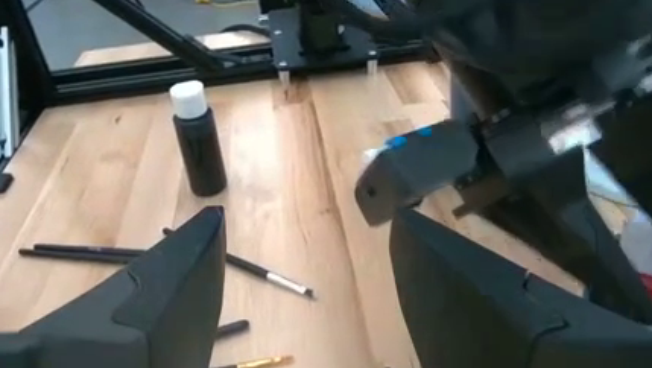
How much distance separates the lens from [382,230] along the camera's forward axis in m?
0.386

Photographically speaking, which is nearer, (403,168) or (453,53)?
(403,168)

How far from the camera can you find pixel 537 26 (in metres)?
0.180

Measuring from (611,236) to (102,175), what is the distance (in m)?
0.420

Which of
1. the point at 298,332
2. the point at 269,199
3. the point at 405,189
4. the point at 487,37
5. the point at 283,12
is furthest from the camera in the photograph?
the point at 283,12

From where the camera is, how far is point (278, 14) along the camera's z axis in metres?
0.712

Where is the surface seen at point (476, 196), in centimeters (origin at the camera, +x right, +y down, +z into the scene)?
(5.9, 0.5, 20.4)

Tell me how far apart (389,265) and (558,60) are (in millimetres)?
208

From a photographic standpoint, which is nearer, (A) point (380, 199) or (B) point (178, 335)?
(B) point (178, 335)

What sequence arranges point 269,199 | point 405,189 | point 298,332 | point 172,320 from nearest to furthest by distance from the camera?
point 172,320, point 405,189, point 298,332, point 269,199

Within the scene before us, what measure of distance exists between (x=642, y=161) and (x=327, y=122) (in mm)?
327

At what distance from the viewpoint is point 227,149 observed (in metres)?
0.486

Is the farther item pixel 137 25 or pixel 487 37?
pixel 137 25

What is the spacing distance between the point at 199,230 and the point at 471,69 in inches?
6.14

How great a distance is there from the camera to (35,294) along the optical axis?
345 mm

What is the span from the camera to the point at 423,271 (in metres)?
0.092

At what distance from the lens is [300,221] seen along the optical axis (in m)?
0.398

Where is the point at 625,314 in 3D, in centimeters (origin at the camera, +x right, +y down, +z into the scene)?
(11.3, 4.9, 20.2)

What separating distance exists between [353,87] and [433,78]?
0.304 ft

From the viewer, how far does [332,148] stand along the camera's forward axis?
479mm

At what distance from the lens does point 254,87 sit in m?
0.593

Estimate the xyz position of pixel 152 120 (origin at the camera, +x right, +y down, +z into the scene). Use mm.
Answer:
(-199, -72, 543)
